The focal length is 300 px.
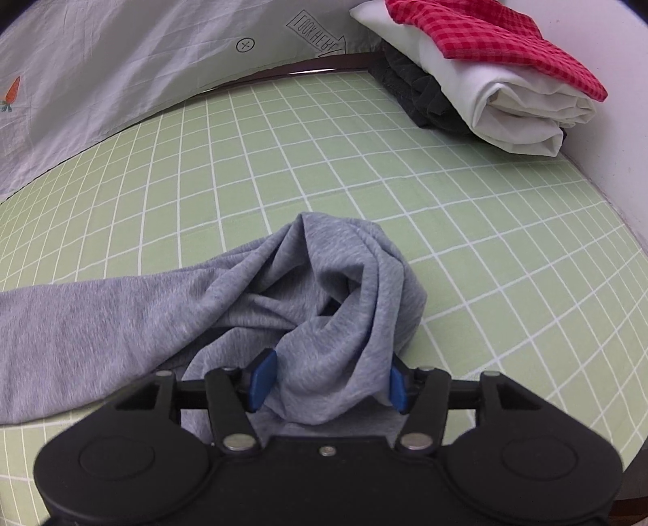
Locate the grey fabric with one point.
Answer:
(344, 275)

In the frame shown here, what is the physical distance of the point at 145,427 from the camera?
0.052m

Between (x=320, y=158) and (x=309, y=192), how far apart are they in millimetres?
56

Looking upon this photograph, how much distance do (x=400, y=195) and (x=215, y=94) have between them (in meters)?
0.374

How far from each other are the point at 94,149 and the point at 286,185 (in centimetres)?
35.7

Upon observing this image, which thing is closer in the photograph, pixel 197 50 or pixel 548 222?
pixel 548 222

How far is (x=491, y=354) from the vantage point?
18.1 centimetres

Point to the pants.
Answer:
(89,319)

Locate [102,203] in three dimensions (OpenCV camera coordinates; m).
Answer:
(-0.255, -0.086, 0.257)

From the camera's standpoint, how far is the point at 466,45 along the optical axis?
0.605ft

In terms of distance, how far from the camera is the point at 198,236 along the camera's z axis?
0.757 feet

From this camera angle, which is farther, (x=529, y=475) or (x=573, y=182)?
(x=573, y=182)

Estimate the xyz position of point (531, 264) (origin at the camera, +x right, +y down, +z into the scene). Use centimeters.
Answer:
(17.8, -1.5, 22.6)

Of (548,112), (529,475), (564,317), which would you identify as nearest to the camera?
(529,475)

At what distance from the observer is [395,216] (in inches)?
9.75

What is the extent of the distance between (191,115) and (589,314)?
54.4cm

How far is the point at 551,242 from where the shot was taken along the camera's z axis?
0.243m

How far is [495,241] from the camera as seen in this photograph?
0.238 m

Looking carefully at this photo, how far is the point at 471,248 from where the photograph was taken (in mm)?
232

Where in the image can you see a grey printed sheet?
(121, 60)
